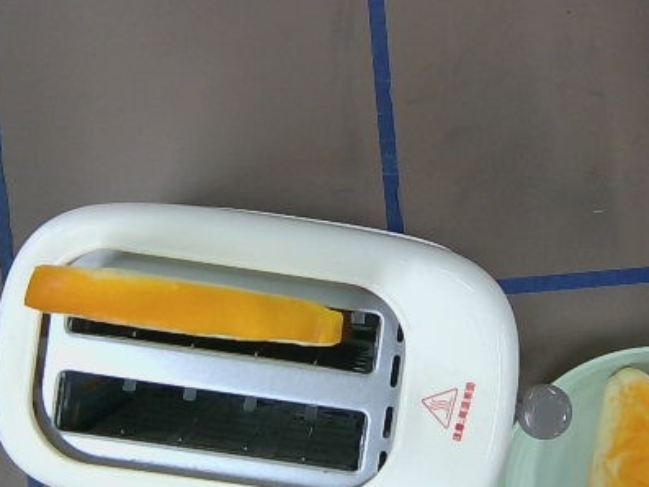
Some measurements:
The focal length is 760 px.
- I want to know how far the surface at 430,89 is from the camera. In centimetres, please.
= 46.4
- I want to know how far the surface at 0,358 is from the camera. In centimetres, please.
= 32.8
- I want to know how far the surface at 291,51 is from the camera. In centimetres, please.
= 47.0
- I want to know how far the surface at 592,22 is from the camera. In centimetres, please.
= 45.2
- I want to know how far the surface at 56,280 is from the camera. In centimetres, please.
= 25.1
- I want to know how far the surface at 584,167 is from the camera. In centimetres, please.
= 45.9
